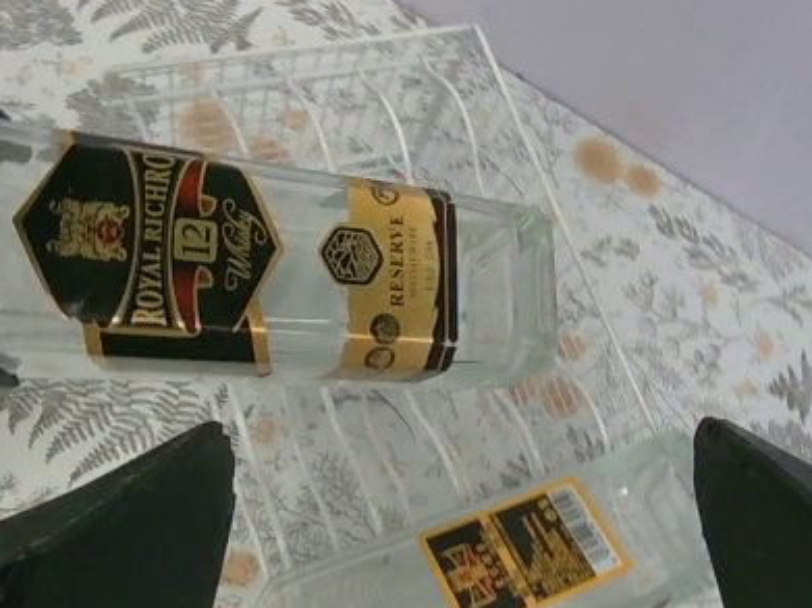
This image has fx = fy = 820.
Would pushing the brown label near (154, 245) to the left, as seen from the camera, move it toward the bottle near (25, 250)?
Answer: yes
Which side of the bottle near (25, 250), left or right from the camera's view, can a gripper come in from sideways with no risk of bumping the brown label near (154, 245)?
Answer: left
